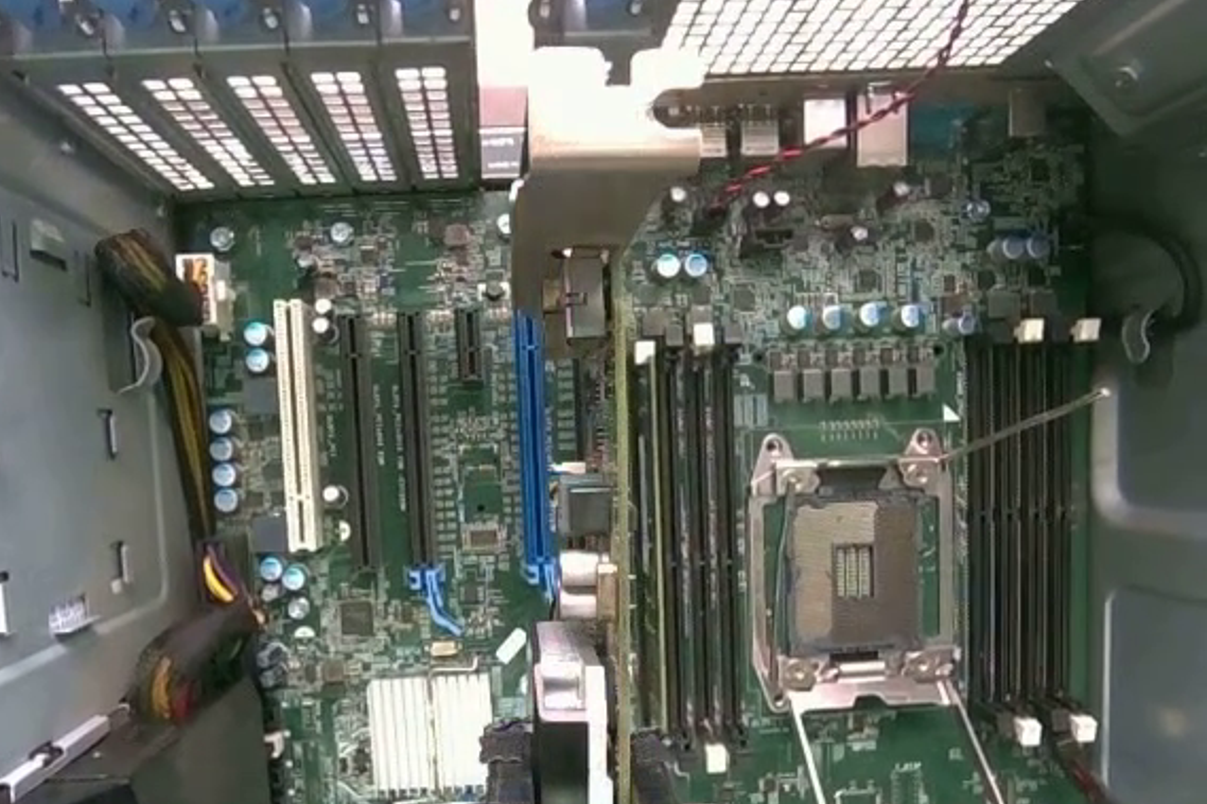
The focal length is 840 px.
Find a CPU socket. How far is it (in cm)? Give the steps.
Position in the image: (851, 571)
Opposite edges: (847, 460), (857, 699)
Size in the image = √((857 - 847)² + (699 - 460)²) = 239 px
Actual size ≈ 8.6 cm
Depth = focal length × actual size / size in the image = 840 × 8.6 / 239 = 30.2 cm
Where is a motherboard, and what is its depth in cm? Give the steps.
Position in the image: (847, 327)
Opposite edges: (214, 483), (1084, 499)
Size in the image = √((1084 - 214)² + (499 - 483)²) = 870 px
Actual size ≈ 31.7 cm
Depth = focal length × actual size / size in the image = 840 × 31.7 / 870 = 30.6 cm
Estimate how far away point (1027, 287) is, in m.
0.30
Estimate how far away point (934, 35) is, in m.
0.24
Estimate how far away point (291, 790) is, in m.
0.31
